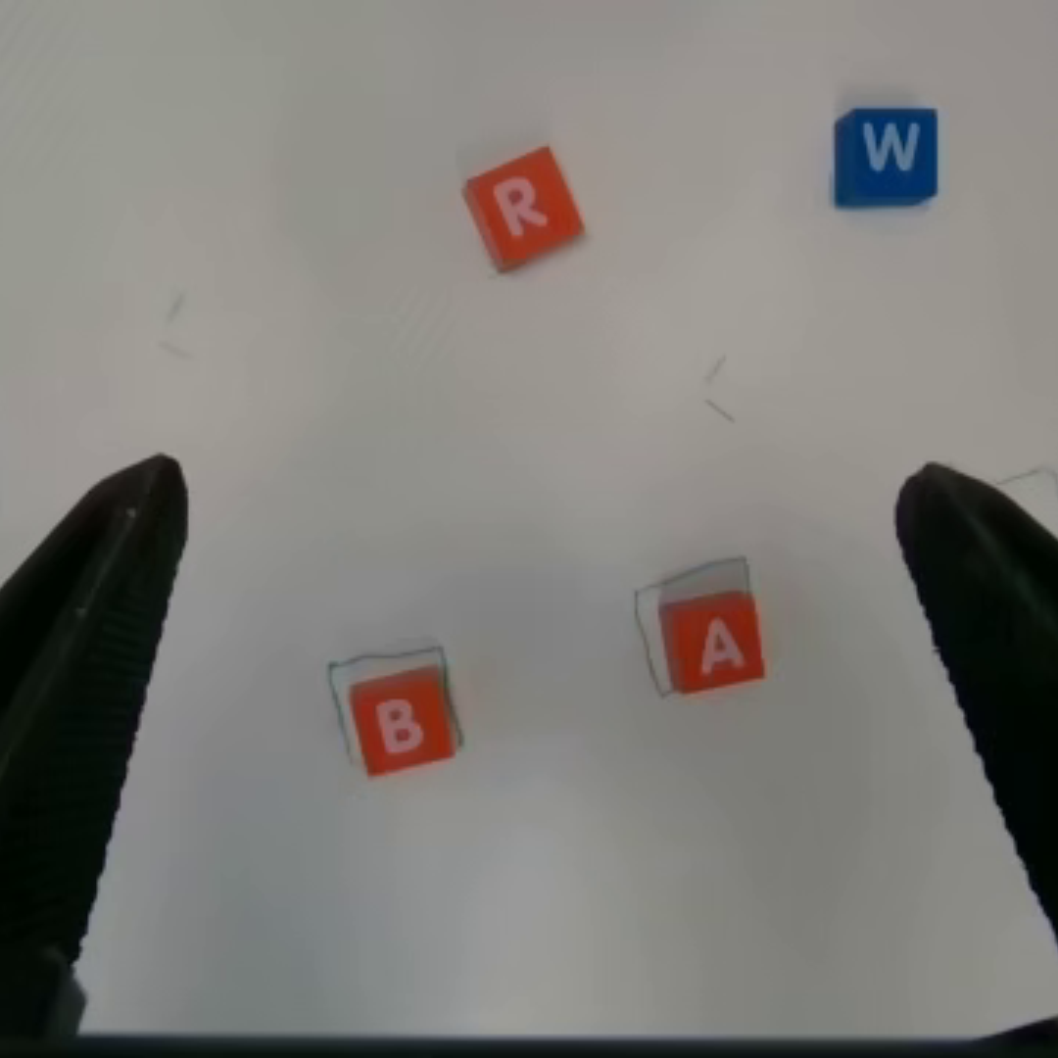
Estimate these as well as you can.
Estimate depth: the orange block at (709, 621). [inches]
12.7 inches
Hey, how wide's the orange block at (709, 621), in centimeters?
3.0 centimeters
